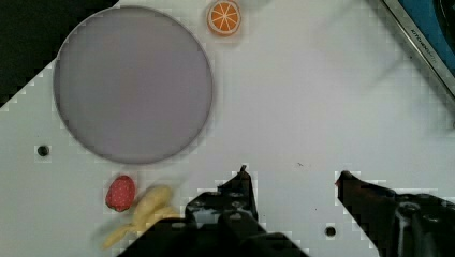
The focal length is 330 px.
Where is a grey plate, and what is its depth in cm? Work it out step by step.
Location: (133, 82)
Endpoints: (54, 85), (211, 85)
Size in pixels = 211 - 54 = 157 px
Physical size ≈ 23.6 cm
Distance from the camera = focal length · physical size / size in pixels = 330 · 23.6 / 157 = 49.6 cm
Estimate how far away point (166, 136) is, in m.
0.541
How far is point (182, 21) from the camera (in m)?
0.546
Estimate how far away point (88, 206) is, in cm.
54.3
